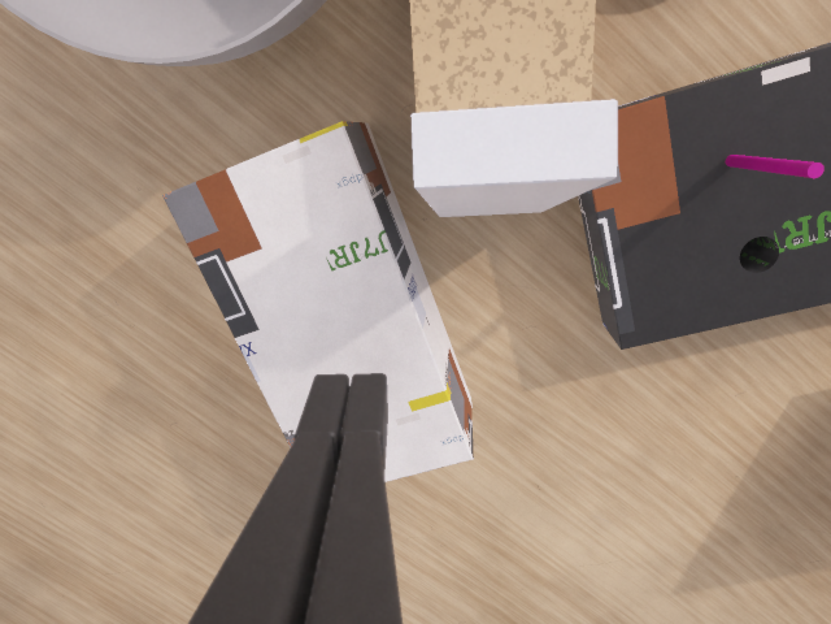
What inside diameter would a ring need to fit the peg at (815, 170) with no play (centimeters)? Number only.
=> 0.5
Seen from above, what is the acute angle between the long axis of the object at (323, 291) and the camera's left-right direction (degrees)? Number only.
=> 70
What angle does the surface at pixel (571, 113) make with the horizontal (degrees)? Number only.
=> 12
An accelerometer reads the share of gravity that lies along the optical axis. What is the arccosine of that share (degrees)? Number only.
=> 20
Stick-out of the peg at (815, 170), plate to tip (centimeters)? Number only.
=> 5.1
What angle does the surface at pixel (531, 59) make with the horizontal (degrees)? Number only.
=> 0
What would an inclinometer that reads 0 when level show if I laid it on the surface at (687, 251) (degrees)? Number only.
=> 0
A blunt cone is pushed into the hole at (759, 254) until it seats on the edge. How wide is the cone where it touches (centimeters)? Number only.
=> 1.5
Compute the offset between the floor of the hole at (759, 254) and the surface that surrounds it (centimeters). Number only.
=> 2.3
